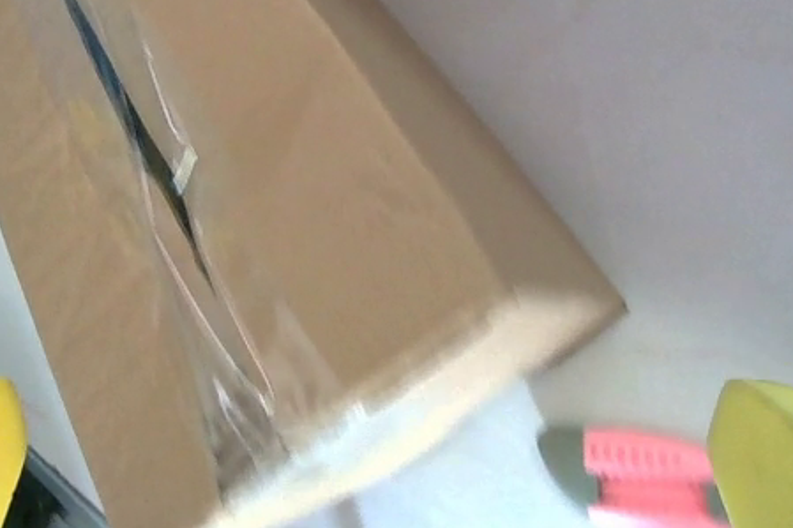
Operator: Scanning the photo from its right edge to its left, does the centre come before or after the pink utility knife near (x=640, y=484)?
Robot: after
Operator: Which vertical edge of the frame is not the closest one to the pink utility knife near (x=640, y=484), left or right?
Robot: left
